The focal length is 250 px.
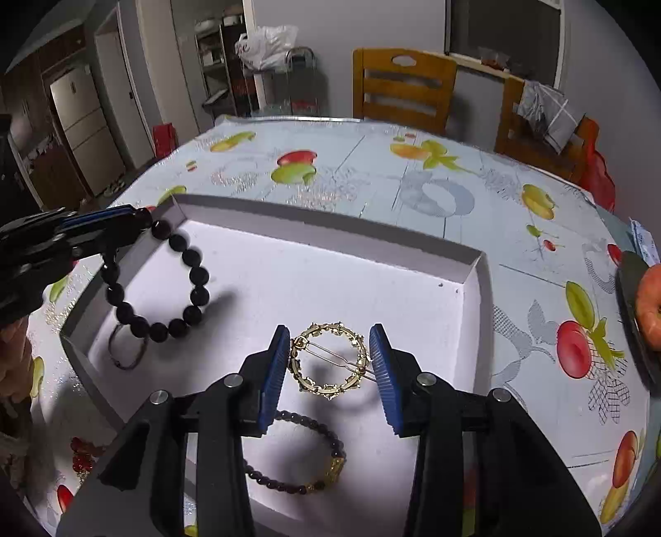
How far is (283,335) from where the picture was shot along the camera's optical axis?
0.11 metres

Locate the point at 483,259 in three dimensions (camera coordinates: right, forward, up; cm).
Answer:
(10.1, 14.2, 0.7)

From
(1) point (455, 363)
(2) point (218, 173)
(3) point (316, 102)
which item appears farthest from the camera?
(3) point (316, 102)

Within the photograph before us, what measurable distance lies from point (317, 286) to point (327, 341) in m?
0.04

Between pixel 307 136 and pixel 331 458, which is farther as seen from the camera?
pixel 307 136

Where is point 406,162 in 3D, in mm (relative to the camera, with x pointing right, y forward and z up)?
(102, 298, 141)

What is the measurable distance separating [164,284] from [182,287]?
0.073 feet

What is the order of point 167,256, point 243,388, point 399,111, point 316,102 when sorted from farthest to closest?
point 316,102 → point 399,111 → point 167,256 → point 243,388

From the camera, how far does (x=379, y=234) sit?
0.567 feet

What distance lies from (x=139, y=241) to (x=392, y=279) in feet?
0.78

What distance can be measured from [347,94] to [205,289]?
1.18 metres

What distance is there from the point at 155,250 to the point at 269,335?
6.52 inches

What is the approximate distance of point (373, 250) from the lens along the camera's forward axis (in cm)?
18.4

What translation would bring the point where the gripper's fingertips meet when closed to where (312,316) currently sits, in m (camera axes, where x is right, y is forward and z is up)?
(-0.011, 0.038, 0.007)

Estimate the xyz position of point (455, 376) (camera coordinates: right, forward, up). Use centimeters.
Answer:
(7.7, 13.0, -6.4)

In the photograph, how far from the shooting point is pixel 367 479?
0.10 meters

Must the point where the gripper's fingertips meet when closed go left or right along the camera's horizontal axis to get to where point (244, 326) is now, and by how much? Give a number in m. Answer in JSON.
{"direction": "left", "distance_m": 0.058}

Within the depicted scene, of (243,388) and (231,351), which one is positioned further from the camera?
(231,351)

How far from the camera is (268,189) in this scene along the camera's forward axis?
0.27 metres

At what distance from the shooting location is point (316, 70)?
0.93 meters

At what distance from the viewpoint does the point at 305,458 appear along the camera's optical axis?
110 millimetres

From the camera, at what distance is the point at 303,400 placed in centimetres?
13.3

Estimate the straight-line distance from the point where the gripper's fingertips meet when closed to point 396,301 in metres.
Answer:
0.06

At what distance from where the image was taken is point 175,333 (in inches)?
6.10

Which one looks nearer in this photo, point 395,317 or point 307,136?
point 395,317

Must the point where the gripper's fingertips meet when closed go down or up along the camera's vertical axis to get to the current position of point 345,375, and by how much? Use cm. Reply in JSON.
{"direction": "down", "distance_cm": 2.4}

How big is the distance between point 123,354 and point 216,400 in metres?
0.16
